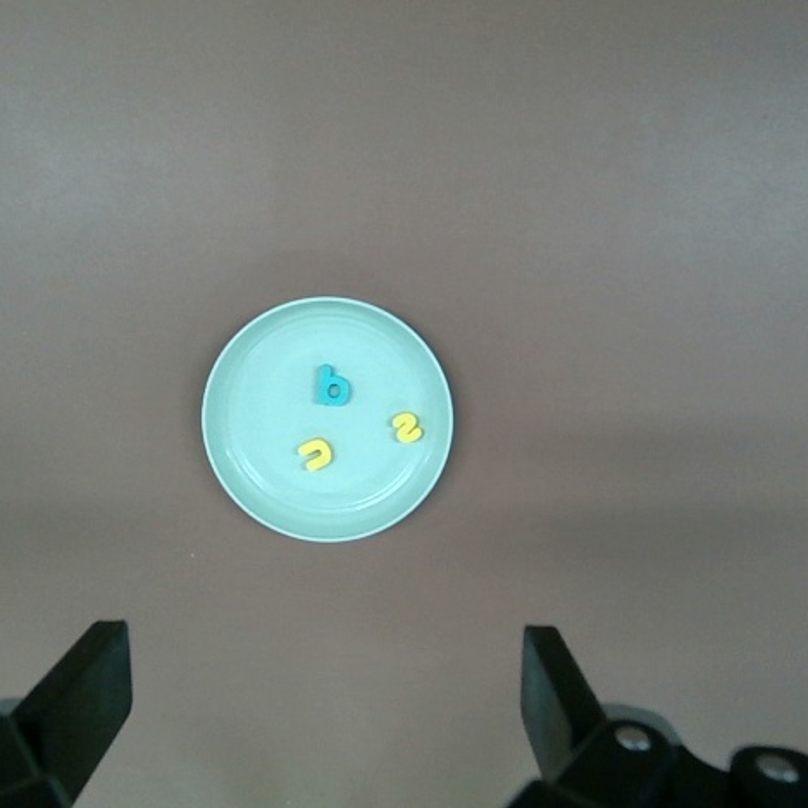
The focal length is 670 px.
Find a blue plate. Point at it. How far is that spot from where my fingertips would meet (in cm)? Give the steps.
Where the fingertips would meet: pixel (332, 640), depth ≈ 16.4 cm
Blue plate: pixel (328, 369), depth ≈ 53.7 cm
Ahead = object depth - fingertip depth = 53.7 - 16.4 = 37.3 cm
Right of the fingertips ≈ -2.8 cm
Down from the fingertips ≈ -8.2 cm
Straight-line distance = √(ahead² + right² + down²) = √(37.3² + (-2.8)² + (-8.2)²) = 38.3 cm
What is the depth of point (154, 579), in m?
0.582
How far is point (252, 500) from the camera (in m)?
0.549
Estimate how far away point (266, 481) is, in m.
0.555
